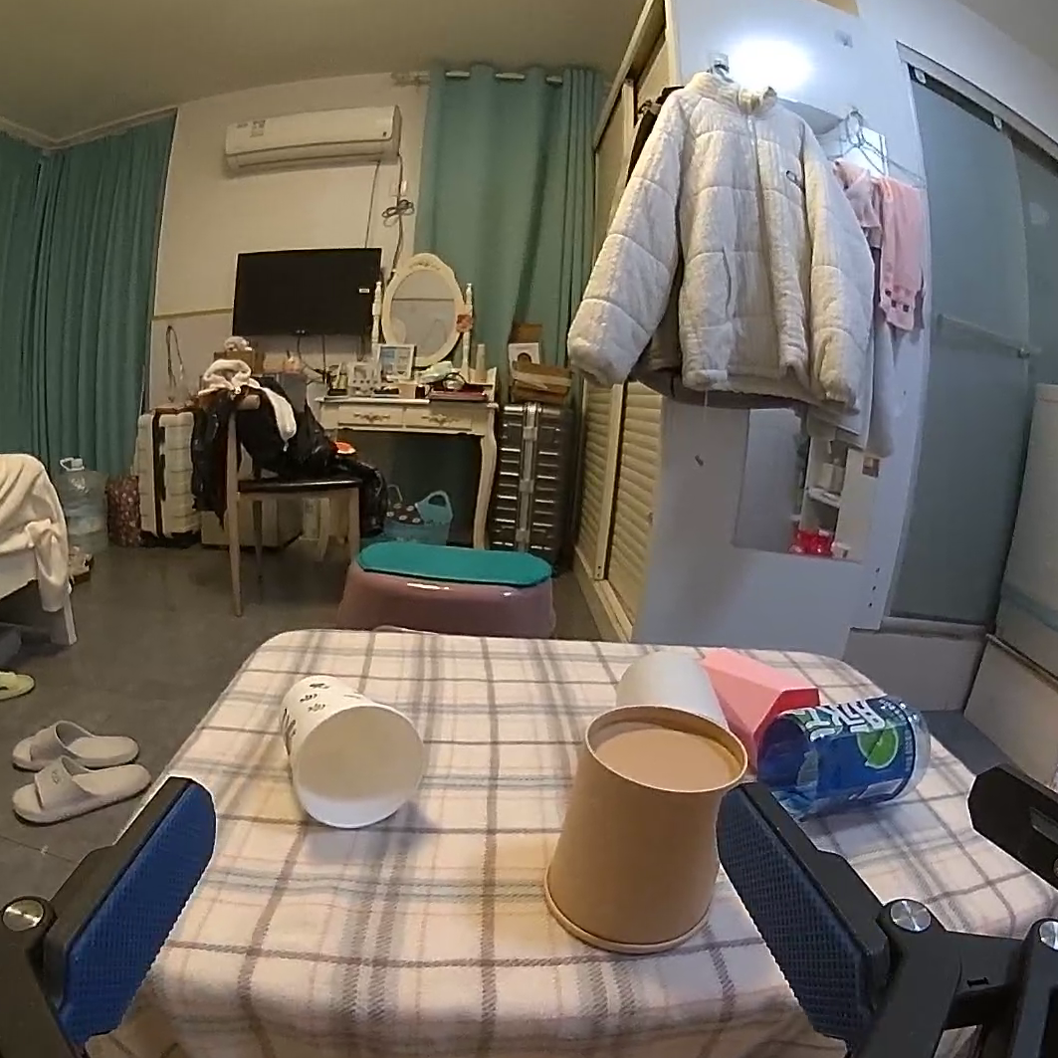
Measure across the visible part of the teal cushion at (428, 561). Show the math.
Real span ~ 31.3 cm
Endpoints: (360, 555), (551, 572)
Span in pixels = sqrt((551 - 360)**2 + (572 - 555)**2) = 192 px
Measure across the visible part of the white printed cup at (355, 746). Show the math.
Real span ~ 7.0 cm
Endpoints: (288, 762), (418, 733)
Span in pixels = sqrt((418 - 288)**2 + (762 - 733)**2) = 133 px
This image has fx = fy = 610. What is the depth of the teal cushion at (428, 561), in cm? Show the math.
Depth = focal length * real span / span in pixels = 610 * 31.3 / 192 = 99.4 cm
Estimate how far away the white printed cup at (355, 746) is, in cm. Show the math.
Depth = focal length * real span / span in pixels = 610 * 7.0 / 133 = 32.1 cm
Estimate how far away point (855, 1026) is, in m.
0.052
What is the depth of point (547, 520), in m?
2.522
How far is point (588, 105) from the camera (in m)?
2.153
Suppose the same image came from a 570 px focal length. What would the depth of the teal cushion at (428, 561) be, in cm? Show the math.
Depth = focal length * real span / span in pixels = 570 * 31.3 / 192 = 92.9 cm
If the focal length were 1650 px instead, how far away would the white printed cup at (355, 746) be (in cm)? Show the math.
Depth = focal length * real span / span in pixels = 1650 * 7.0 / 133 = 86.8 cm
